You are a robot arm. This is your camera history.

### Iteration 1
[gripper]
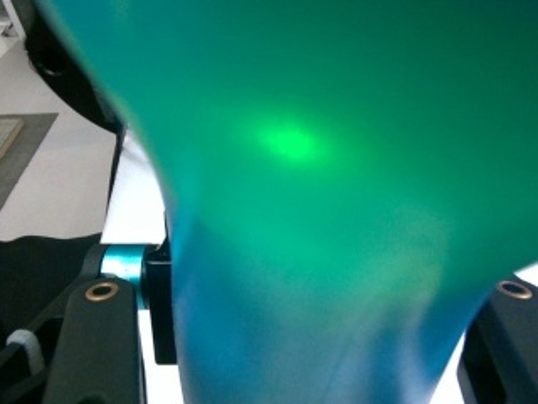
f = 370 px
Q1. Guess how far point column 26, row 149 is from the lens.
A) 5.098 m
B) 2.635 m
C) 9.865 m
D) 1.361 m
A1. D) 1.361 m

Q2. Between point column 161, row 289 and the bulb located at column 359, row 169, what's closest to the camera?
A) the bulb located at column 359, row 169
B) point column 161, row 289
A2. A) the bulb located at column 359, row 169

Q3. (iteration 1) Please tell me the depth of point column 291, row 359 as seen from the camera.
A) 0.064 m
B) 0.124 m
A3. A) 0.064 m


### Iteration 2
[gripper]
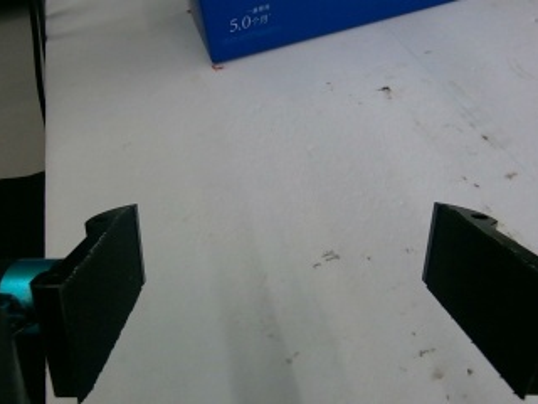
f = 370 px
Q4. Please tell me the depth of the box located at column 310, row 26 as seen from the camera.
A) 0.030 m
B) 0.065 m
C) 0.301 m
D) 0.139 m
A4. C) 0.301 m

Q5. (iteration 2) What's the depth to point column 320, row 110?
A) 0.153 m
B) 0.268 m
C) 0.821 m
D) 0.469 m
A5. B) 0.268 m

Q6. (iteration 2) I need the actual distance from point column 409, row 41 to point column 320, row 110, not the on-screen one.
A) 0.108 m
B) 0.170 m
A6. A) 0.108 m


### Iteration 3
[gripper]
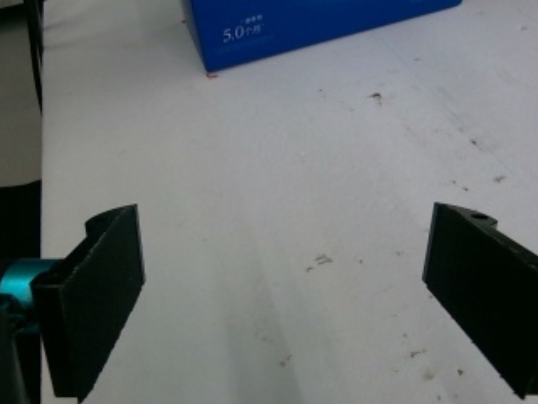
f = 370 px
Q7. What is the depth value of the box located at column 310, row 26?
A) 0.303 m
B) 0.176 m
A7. A) 0.303 m

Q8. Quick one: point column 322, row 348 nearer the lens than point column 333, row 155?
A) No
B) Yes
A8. B) Yes

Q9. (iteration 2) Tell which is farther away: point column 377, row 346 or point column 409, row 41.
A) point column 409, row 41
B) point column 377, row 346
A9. A) point column 409, row 41

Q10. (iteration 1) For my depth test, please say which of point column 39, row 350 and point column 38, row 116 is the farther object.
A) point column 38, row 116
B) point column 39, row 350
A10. A) point column 38, row 116

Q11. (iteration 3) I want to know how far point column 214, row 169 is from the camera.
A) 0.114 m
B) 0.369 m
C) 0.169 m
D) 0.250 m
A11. D) 0.250 m

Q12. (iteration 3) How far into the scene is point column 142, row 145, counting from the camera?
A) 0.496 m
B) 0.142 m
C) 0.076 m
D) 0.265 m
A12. D) 0.265 m

